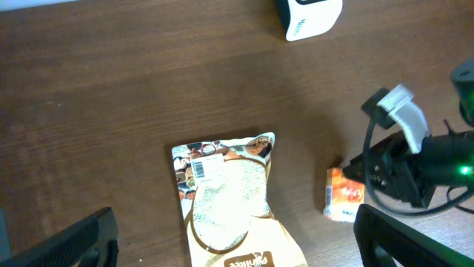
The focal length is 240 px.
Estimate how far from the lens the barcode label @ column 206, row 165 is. 0.358 meters
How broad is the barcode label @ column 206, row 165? 0.045 meters
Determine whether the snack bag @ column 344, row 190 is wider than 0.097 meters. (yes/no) no
